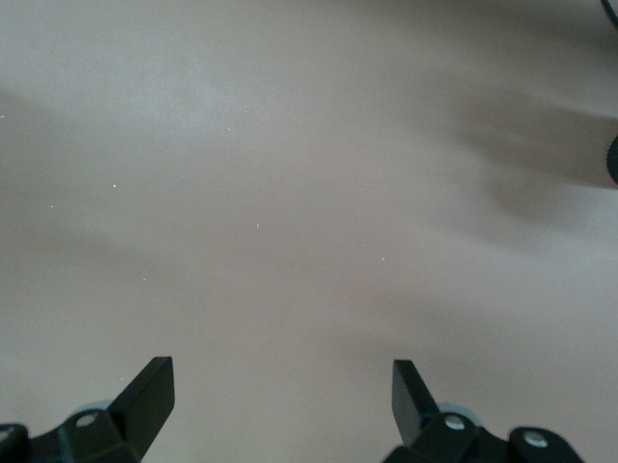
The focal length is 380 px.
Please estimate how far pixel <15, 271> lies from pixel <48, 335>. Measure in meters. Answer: 0.112
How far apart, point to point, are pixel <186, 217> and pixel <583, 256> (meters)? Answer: 0.593
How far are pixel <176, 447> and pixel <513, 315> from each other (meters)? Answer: 0.578
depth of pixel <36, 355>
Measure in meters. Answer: 0.594
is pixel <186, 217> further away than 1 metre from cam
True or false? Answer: false
